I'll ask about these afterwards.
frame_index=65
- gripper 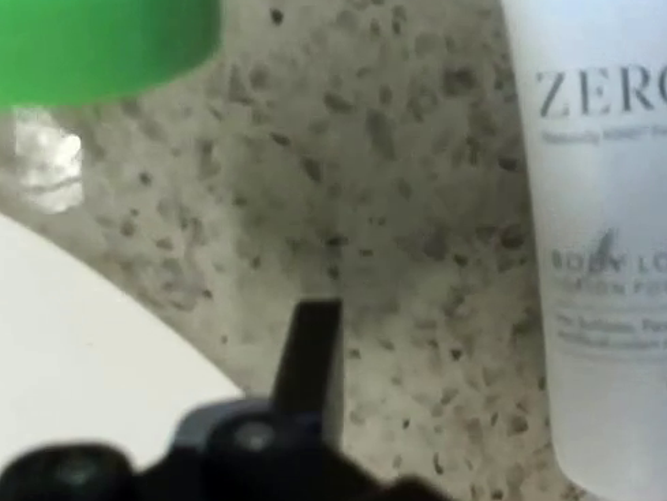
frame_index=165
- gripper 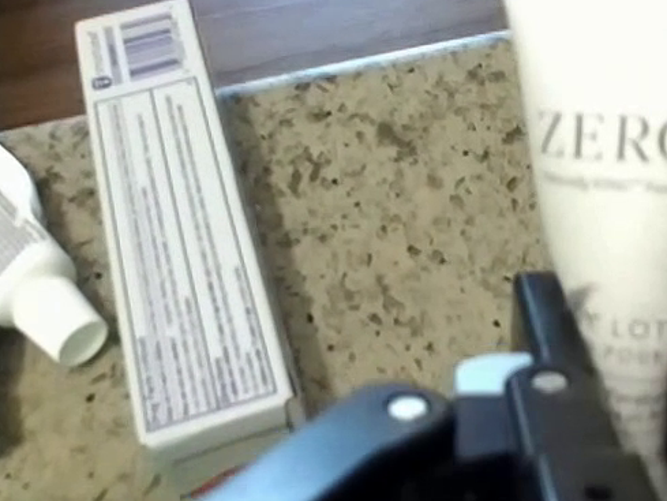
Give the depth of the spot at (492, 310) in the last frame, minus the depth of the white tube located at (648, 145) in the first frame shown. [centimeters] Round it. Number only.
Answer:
11
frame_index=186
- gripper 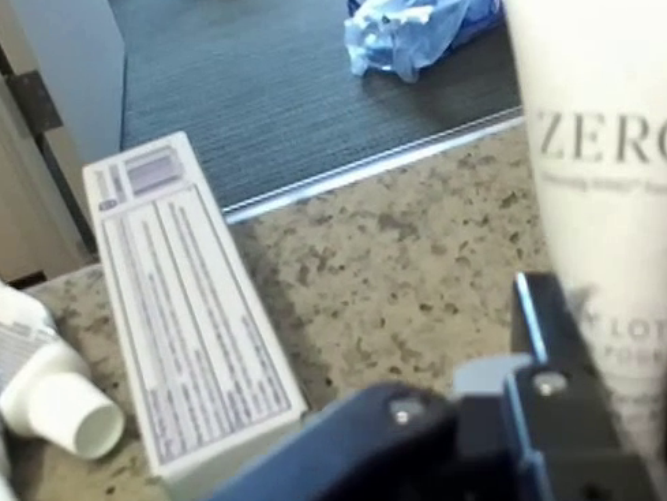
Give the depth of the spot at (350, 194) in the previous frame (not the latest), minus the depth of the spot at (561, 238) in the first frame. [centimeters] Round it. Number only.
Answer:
13
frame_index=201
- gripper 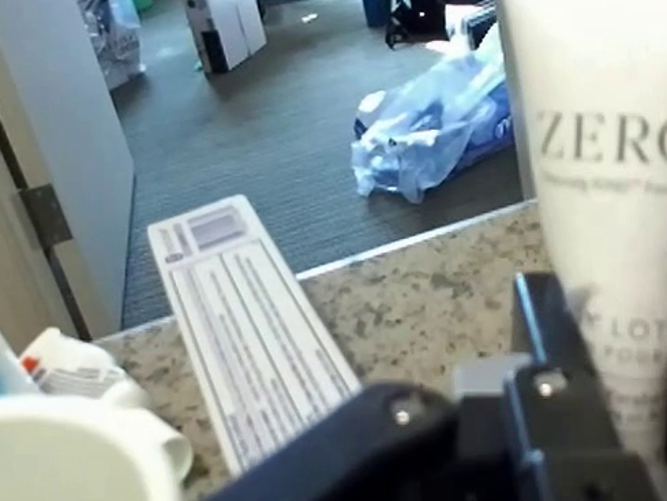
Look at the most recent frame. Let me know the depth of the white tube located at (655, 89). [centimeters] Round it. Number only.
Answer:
14
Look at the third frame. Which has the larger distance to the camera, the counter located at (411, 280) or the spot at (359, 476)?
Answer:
counter located at (411, 280)
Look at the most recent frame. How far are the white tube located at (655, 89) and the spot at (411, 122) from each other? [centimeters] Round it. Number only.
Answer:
206
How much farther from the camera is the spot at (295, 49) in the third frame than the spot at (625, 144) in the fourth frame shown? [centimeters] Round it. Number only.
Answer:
216
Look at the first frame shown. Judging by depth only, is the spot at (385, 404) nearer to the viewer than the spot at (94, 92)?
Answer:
no
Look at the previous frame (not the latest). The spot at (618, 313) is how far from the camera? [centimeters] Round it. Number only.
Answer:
15
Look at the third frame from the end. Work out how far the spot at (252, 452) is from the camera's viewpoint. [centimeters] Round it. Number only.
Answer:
23
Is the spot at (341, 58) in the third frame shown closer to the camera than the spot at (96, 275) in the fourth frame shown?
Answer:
no
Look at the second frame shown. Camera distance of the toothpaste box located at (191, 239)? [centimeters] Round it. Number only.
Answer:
25
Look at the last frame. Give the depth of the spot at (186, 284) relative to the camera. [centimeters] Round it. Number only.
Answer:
28
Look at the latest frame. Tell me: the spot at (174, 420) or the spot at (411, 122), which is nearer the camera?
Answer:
spot at (174, 420)
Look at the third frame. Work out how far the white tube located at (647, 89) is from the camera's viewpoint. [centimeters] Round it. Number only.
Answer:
14
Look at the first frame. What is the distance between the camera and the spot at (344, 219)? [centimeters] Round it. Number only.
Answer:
17
